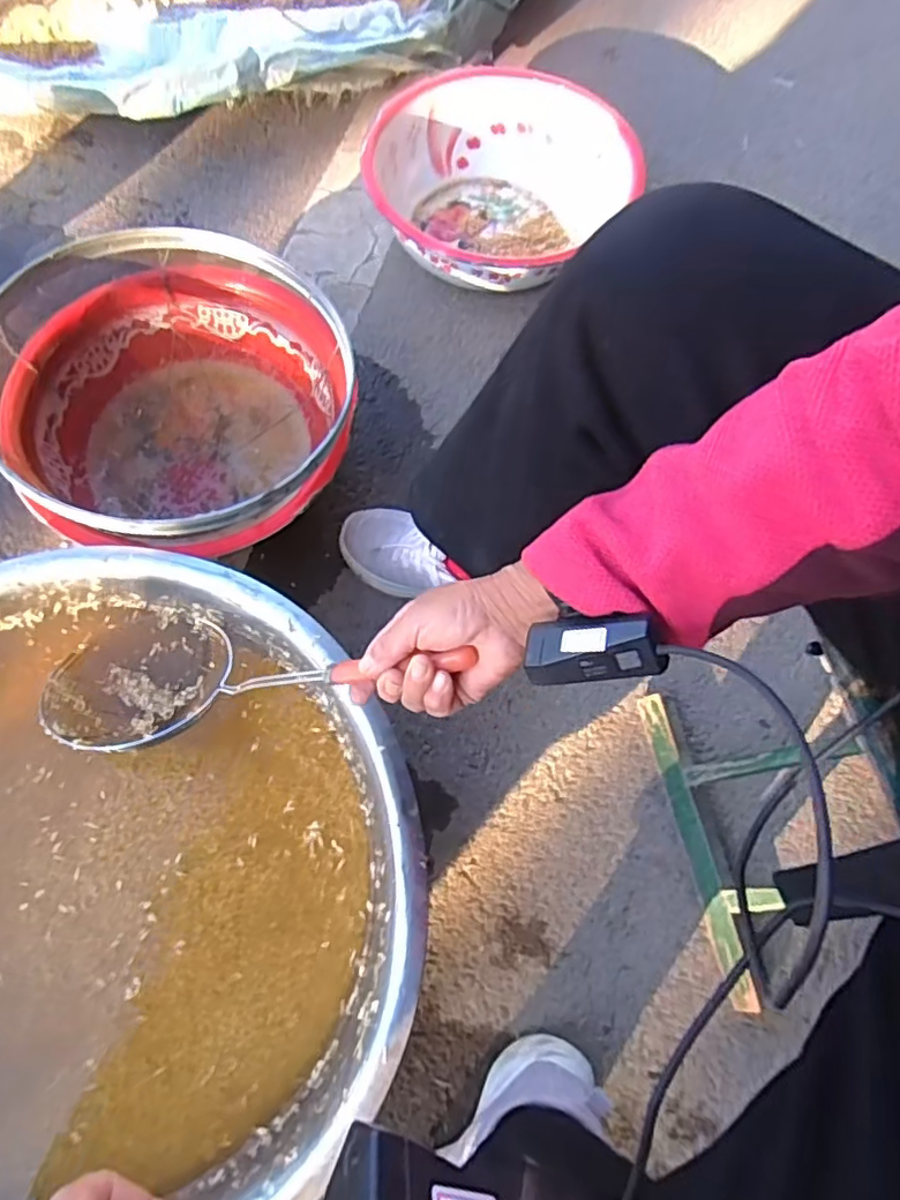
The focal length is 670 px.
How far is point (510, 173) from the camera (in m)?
0.89
